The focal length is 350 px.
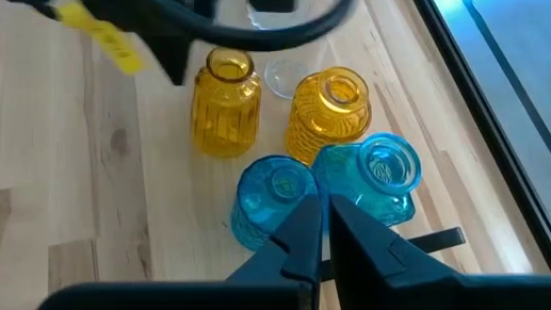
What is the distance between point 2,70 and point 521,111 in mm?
2101

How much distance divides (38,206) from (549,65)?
2516 millimetres

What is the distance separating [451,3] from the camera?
202.7 cm

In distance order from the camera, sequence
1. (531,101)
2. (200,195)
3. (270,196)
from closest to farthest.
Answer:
(270,196) → (200,195) → (531,101)

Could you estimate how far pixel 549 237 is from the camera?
1.364 ft

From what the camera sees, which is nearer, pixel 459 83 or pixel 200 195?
pixel 200 195

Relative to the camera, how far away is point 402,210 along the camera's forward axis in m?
0.256

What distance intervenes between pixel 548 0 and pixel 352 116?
2826 mm

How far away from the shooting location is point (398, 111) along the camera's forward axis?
1.554ft

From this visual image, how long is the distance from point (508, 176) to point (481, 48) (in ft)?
5.907

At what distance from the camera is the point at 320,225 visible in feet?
0.268

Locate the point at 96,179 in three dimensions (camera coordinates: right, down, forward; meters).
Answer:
(-0.183, 0.025, 0.366)

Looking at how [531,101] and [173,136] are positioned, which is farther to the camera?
[531,101]

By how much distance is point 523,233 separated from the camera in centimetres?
42.8

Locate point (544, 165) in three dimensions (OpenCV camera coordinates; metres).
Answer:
(1.317, 0.052, 1.625)

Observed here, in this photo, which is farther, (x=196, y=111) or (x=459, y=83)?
(x=459, y=83)

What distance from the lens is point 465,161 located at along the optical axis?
459 millimetres

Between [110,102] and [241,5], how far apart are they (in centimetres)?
19.7

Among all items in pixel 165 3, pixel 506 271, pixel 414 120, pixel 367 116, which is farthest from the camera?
pixel 414 120

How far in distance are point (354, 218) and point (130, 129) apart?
1.182ft

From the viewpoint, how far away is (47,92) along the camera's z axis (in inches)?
15.55

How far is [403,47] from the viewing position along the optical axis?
52.7cm

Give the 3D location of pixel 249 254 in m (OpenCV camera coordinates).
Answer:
(-0.023, 0.089, 0.318)
